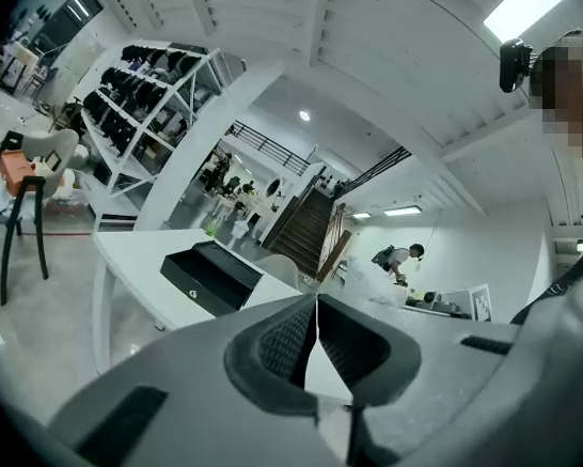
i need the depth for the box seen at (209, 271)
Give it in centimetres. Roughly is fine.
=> Approximately 50 cm.
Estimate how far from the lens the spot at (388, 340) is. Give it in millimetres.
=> It's 62 mm away.
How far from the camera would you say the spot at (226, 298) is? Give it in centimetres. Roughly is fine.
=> 46 cm from the camera.
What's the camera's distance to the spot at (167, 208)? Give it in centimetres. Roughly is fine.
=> About 154 cm.
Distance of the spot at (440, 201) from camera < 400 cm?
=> yes
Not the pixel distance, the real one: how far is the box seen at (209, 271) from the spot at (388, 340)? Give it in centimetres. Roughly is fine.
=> Looks like 54 cm.
